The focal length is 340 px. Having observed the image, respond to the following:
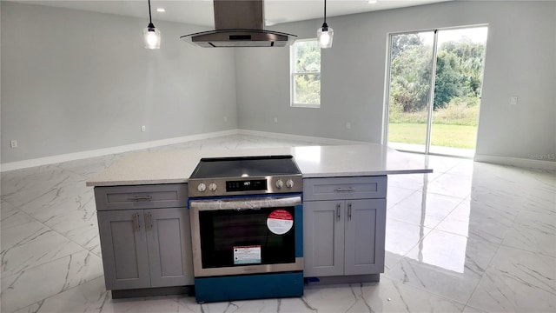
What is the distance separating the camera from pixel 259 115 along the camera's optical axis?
8.29 m

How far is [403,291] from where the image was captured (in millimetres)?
2184

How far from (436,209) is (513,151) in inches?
105

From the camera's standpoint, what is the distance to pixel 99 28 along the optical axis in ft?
19.8

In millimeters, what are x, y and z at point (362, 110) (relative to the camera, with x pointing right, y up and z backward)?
(1674, 902, -6691)

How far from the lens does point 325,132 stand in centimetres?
730

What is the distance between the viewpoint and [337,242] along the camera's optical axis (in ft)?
6.97

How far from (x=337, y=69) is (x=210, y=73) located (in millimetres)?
3012

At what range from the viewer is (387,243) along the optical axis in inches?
112

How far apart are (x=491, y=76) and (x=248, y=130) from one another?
525 centimetres

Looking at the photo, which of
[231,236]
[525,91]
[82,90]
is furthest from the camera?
[82,90]

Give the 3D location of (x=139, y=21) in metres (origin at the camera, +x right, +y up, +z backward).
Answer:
(-2.68, 2.62, -6.56)

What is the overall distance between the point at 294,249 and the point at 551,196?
352 cm

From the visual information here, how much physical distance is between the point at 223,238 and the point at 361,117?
5.27 meters

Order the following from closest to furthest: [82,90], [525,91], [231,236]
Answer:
1. [231,236]
2. [525,91]
3. [82,90]

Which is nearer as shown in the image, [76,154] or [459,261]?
[459,261]

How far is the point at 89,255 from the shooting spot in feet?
8.90

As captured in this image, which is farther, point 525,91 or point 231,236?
point 525,91

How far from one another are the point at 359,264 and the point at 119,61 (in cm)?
600

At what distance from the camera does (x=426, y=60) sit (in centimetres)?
590

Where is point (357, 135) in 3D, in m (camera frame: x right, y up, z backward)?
(1.61, 0.43, -6.86)

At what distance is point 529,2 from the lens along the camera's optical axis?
188 inches

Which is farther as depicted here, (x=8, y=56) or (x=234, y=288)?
(x=8, y=56)
